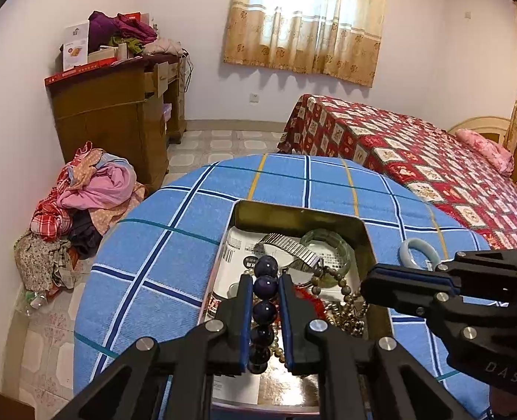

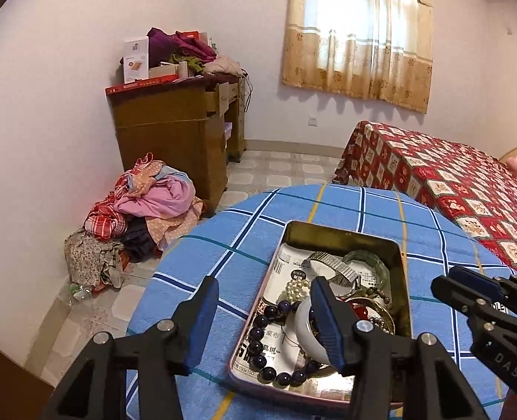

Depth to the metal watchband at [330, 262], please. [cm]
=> About 26.4 cm from the camera.
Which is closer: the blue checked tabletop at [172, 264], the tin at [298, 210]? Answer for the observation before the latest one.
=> It looks like the blue checked tabletop is nearer.
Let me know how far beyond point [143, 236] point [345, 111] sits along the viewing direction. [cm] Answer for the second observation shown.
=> Something like 98.5 cm.
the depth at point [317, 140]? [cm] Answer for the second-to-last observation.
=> Its depth is about 107.8 cm.
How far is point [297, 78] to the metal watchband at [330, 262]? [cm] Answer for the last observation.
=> Looks like 199.9 cm.
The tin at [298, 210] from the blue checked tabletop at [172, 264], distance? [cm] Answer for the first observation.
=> Just about 14.5 cm.
